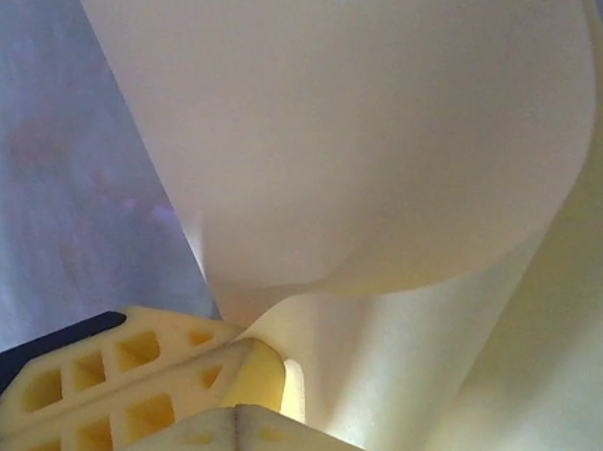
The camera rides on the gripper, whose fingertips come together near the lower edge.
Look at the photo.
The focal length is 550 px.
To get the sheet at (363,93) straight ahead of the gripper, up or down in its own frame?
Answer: up
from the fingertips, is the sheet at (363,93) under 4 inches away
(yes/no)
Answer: yes
